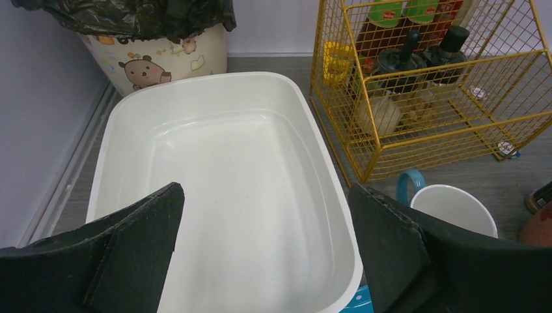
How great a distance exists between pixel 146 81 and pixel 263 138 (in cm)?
19.8

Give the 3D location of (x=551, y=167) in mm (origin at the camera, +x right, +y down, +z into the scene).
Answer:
(427, 16, 433)

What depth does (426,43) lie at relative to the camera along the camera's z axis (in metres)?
0.399

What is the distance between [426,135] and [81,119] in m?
0.629

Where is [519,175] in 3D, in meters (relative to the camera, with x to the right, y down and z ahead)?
(0.372, 0.027, 0.425)

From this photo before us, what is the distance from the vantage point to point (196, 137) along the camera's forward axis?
460 millimetres

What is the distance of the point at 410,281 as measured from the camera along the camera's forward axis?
88 mm

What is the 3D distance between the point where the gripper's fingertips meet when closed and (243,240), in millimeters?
232

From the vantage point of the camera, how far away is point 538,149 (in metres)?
0.453

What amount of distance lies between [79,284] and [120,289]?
2.0 centimetres

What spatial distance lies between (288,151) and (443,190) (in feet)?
0.711

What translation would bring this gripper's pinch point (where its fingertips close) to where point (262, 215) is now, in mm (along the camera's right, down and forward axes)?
(-15, 60, 231)

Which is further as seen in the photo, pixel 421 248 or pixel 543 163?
pixel 543 163

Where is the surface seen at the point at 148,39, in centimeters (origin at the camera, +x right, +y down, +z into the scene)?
(-14.7, -13.6, 32.1)

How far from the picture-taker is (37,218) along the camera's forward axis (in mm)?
432

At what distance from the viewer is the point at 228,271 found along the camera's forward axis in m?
0.339

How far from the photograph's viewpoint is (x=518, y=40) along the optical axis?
2.002 ft

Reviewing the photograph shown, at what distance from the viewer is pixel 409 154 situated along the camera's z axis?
44.3 cm

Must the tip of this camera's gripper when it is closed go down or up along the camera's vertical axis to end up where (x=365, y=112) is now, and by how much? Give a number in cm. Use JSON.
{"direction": "up", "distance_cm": 7.7}

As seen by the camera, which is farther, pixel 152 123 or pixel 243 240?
pixel 152 123

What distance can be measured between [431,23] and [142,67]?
40.4 cm

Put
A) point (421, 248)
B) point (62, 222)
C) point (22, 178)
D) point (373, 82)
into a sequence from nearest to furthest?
point (421, 248) → point (373, 82) → point (62, 222) → point (22, 178)

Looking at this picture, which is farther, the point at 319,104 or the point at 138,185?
the point at 319,104

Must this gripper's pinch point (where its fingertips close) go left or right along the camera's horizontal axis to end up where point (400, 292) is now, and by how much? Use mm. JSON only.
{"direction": "right", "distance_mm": 45}

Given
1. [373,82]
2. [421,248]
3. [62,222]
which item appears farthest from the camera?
[62,222]

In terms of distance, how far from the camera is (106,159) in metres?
0.344

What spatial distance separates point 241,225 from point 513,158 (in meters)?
0.438
